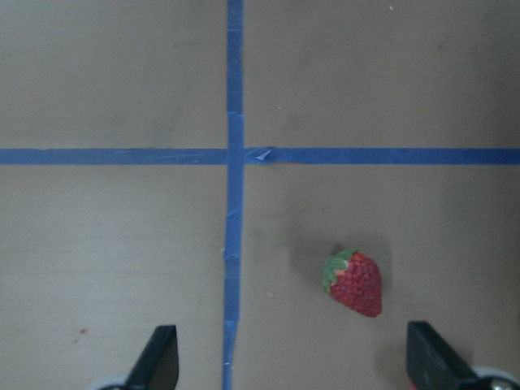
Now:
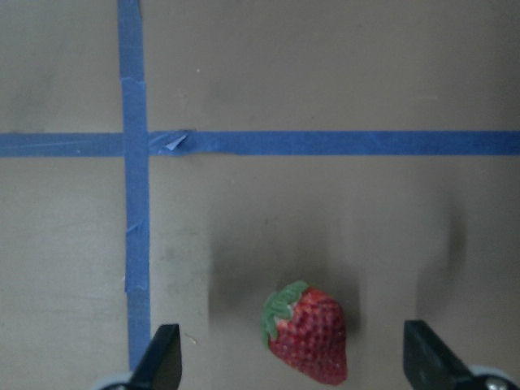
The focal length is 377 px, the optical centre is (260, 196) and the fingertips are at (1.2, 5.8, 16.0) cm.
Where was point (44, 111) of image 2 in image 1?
[173, 134]
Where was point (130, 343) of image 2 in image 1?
[225, 296]
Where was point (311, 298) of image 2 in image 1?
[358, 257]
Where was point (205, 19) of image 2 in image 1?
[285, 74]
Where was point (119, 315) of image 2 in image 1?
[218, 276]
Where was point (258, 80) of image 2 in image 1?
[319, 114]
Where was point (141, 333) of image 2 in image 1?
[233, 289]
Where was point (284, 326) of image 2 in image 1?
[341, 274]
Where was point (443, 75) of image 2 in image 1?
[442, 111]
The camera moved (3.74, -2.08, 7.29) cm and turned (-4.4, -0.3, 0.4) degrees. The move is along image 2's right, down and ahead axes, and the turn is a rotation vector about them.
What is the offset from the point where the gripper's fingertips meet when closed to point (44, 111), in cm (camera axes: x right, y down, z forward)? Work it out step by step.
Same point in image 1: (173, 134)
Lens distortion: small
With the camera's turn undone = (173, 134) rotated by (4.4, 0.3, -0.4) degrees = (173, 105)
Shift in x = 173 - 44 = 129 px
Pixels from centre = 173 - 260 = -87 px
Depth = (focal length * move right - pixels from centre * move ahead) / shift = (377 * 3.74 - (-87) * 7.29) / 129 = (1409.98 - (-634.23)) / 129 = 2044.21 / 129 = 15.8 cm
Right of the camera = (x - centre x) * depth / focal length = (44 - 260) * 15.8 / 377 = -9.1 cm
Down from the camera = (y - centre y) * depth / focal length = (111 - 196) * 15.8 / 377 = -3.6 cm
Offset = (right, down, depth) - fingertips = (-9.1, -3.6, 15.8) - (1.2, 5.8, 16.0) = (-10.3, -9.4, -0.2) cm
Between the fingers? no
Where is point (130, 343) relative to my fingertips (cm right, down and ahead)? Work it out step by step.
Same point in image 1: (225, 296)
Lens distortion: small
With the camera's turn undone = (225, 296) rotated by (4.4, 0.3, -0.4) degrees = (228, 266)
Shift in x = 228 - 130 = 98 px
Pixels from centre = 228 - 260 = -32 px
Depth = (focal length * move right - pixels from centre * move ahead) / shift = (377 * 3.74 - (-32) * 7.29) / 98 = (1409.98 - (-233.28)) / 98 = 1643.26 / 98 = 16.8 cm
Right of the camera = (x - centre x) * depth / focal length = (130 - 260) * 16.8 / 377 = -5.8 cm
Down from the camera = (y - centre y) * depth / focal length = (343 - 196) * 16.8 / 377 = 6.6 cm
Offset = (right, down, depth) - fingertips = (-5.8, 6.6, 16.8) - (1.2, 5.8, 16.0) = (-7.0, 0.8, 0.8) cm
Between the fingers? no
